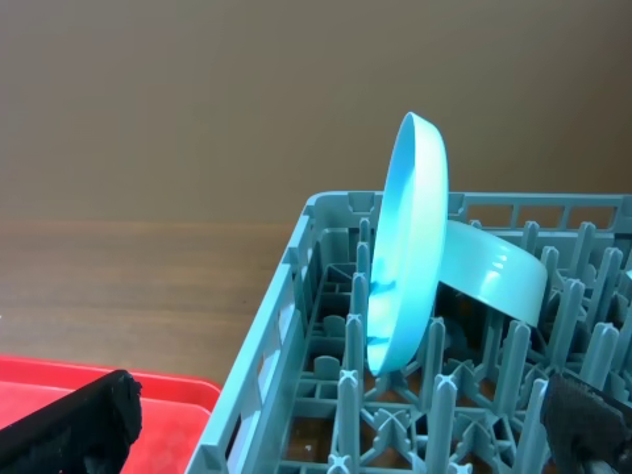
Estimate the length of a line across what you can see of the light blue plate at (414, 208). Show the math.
True size: about 15.2 cm
Edges: (391, 370), (427, 121)
Size in the image = sqrt((427 - 391)^2 + (370 - 121)^2) = 252 px
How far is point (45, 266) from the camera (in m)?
0.551
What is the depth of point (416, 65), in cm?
53.5
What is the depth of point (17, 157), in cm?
66.0
